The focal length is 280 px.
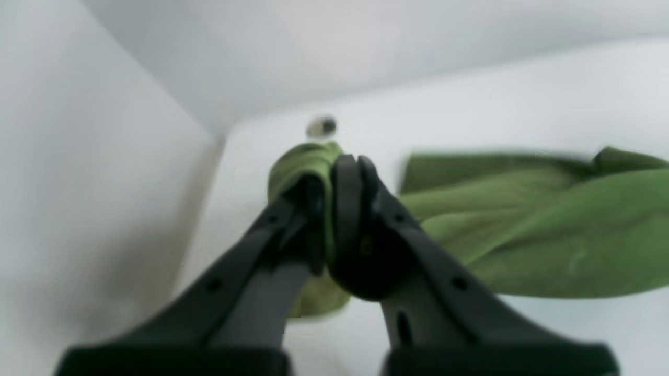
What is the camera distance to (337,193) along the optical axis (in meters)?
0.10

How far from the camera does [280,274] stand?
0.08 m

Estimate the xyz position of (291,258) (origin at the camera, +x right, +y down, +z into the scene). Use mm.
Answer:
(-15, 21, 87)

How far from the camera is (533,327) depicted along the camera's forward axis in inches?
2.09

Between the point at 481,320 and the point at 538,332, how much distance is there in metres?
0.01

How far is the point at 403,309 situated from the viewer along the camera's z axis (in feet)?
0.26

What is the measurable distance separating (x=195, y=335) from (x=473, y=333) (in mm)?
50

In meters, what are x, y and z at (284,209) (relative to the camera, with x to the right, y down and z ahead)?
(-0.018, 0.006, 0.092)

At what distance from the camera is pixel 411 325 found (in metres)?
0.07

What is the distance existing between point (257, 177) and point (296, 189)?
48.0 cm

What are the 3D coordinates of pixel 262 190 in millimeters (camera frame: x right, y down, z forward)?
(-145, -1, 533)

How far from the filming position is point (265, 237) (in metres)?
0.08

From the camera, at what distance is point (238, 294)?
0.06 metres

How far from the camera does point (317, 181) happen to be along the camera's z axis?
0.321ft

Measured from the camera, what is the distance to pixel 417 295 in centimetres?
7.0

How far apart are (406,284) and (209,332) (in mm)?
48
